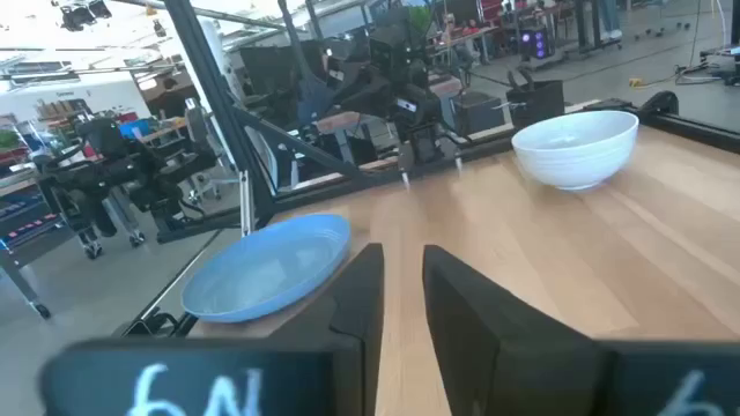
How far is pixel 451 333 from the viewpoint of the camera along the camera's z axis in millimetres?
84

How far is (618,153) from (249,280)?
524 millimetres

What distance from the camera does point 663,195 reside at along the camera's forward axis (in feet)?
1.399

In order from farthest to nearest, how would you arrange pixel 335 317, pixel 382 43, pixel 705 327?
pixel 382 43 > pixel 705 327 > pixel 335 317

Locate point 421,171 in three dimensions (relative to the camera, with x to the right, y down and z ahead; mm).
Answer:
(100, -73, 740)

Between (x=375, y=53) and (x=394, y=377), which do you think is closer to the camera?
(x=394, y=377)

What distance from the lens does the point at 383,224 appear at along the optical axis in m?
0.596

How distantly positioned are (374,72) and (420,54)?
0.104 m

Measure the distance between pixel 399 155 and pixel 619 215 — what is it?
40.8 centimetres

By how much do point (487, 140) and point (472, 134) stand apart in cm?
9.9

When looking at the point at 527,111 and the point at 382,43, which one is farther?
the point at 527,111

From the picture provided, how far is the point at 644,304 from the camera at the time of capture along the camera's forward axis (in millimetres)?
298

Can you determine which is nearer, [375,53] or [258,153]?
[375,53]

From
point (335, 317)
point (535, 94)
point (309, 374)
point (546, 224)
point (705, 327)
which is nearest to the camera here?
point (309, 374)

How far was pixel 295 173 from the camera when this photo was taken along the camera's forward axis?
0.860 meters

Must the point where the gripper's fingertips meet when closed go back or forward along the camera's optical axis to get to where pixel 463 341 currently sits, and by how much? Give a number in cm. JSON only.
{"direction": "back", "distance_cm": 3.2}

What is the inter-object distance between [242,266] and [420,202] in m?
0.304

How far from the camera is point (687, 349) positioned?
0.036m

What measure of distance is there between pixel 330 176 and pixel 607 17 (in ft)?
13.620

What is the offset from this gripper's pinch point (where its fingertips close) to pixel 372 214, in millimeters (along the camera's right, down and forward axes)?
(-7, -9, 535)

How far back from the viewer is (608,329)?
11.32 inches

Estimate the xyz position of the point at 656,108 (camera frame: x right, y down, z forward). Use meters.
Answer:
(0.480, -0.169, 0.624)

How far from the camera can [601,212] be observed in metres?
0.436

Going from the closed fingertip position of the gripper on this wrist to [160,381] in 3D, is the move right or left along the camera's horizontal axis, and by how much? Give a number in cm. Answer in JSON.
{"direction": "left", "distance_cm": 3.0}

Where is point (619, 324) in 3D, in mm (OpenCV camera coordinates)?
(193, 90, 289)

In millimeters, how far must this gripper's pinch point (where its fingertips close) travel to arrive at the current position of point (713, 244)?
373

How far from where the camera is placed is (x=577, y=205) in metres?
0.466
